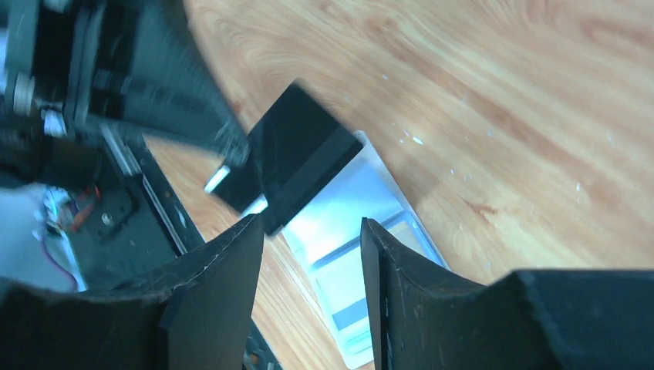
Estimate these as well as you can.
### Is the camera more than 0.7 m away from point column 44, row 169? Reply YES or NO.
NO

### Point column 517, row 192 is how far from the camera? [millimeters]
238 mm

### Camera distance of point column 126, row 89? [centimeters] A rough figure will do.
16 cm

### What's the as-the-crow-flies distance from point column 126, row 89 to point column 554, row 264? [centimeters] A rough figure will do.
28 cm

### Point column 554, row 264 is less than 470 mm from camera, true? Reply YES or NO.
YES

